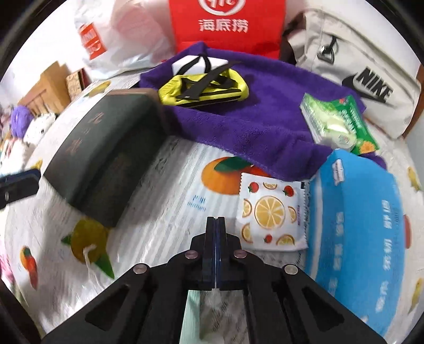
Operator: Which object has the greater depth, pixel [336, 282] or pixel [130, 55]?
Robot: Pixel [130, 55]
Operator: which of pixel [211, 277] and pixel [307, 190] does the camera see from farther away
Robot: Pixel [307, 190]
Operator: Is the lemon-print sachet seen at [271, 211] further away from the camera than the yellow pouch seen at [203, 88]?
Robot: No
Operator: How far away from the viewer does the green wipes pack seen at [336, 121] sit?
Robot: 13.4 cm
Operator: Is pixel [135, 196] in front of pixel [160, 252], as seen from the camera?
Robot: No
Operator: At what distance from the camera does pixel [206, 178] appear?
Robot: 15.1 cm
